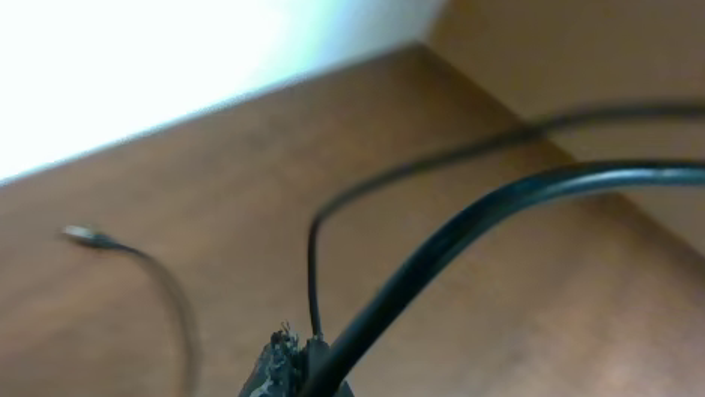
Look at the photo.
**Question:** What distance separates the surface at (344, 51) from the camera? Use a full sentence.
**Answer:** Judging by eye, the surface at (344, 51) is 0.717 meters from the camera.

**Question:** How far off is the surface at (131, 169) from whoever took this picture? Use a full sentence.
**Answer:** The camera depth at the surface at (131, 169) is 0.461 meters.

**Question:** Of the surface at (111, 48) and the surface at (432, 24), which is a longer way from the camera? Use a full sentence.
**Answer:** Out of the surface at (111, 48) and the surface at (432, 24), the one further from the camera is the surface at (432, 24).

